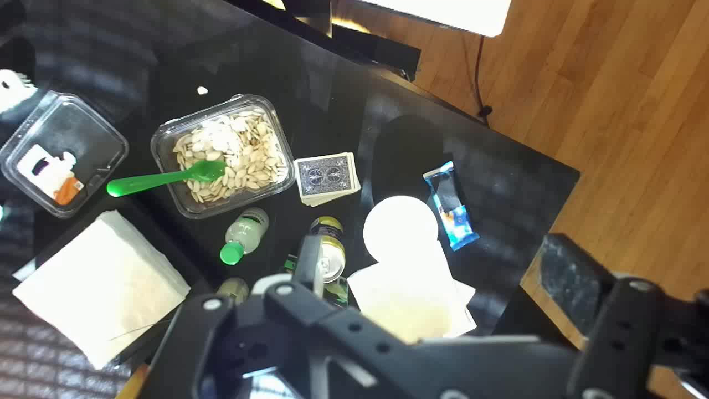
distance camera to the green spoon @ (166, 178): 53.1 cm
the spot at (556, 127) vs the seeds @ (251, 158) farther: the spot at (556, 127)
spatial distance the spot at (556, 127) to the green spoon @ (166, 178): 137.9 cm
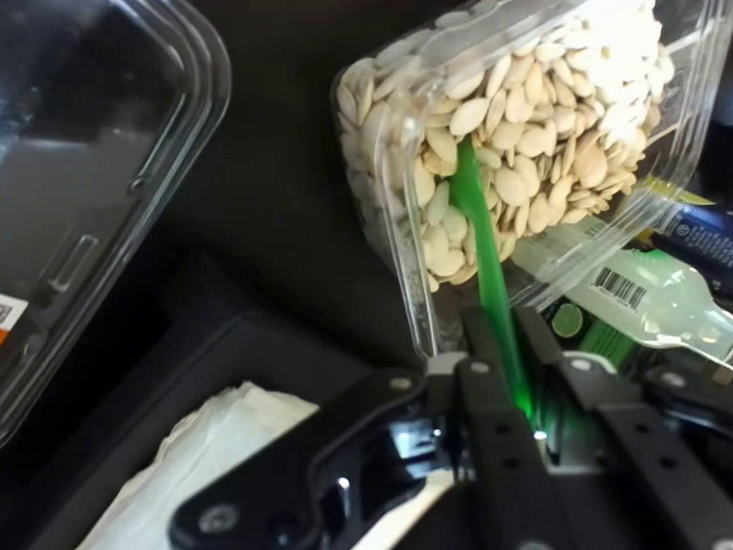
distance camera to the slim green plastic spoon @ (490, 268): 17.3 cm
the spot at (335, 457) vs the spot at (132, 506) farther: the spot at (132, 506)
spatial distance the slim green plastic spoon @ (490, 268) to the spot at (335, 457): 9.3 cm
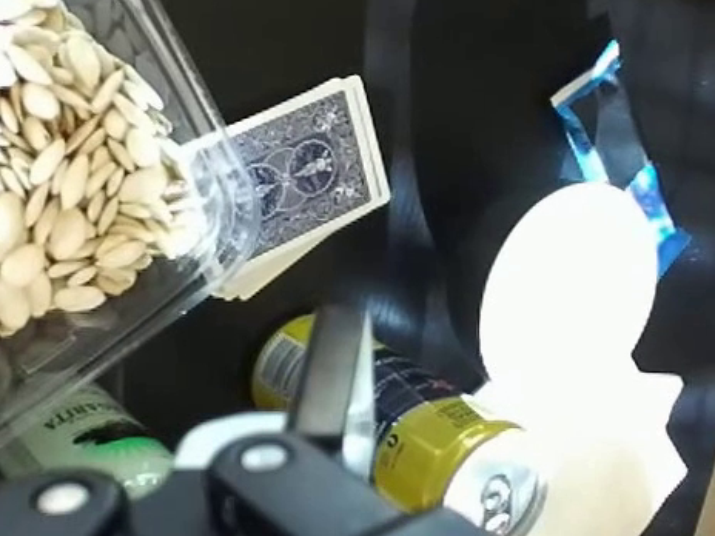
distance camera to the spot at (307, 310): 53.2 cm
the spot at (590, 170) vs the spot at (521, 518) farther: the spot at (590, 170)
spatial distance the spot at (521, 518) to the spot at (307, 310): 15.0 cm
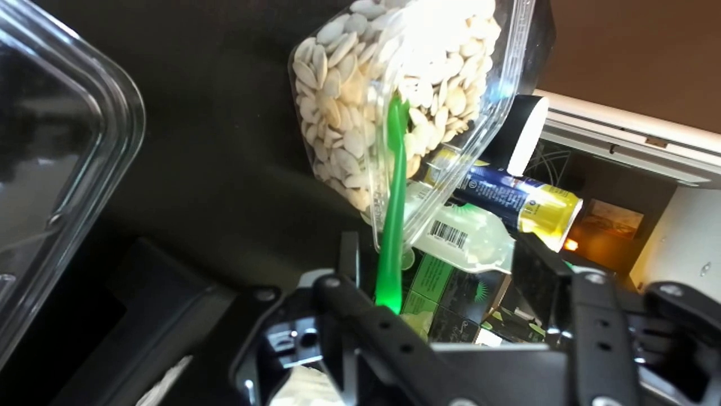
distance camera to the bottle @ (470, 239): 29.2 cm
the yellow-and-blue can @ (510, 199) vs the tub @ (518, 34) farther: the tub
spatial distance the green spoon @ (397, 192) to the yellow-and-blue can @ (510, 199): 23.0 cm
